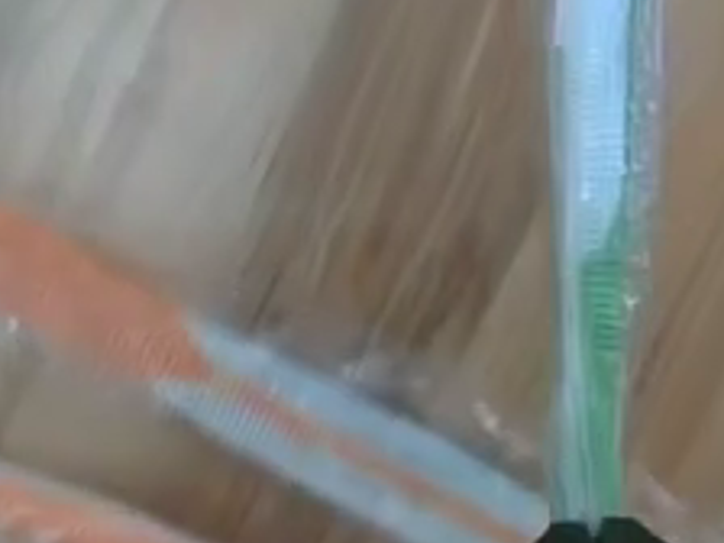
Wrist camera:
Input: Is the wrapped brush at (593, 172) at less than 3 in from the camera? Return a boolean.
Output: false
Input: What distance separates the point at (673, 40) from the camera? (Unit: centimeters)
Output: Maybe 13.6 cm.
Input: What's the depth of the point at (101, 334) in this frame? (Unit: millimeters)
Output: Looks like 136 mm.
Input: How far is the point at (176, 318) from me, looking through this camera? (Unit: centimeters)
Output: Maybe 13.6 cm.
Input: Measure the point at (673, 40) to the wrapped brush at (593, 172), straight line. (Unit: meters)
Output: ~0.020 m
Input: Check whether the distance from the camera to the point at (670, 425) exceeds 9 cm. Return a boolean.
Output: true
